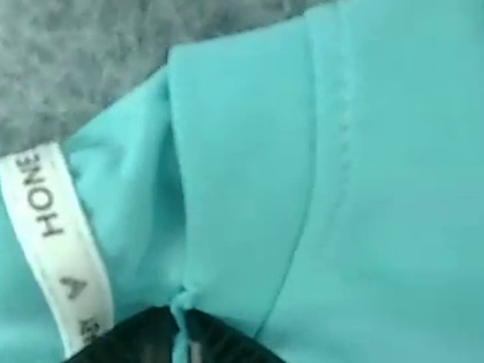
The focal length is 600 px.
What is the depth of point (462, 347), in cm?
11.8
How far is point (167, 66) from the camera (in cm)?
9.5
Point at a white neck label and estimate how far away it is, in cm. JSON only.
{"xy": [59, 245], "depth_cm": 9.8}
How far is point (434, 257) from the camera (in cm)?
10.8
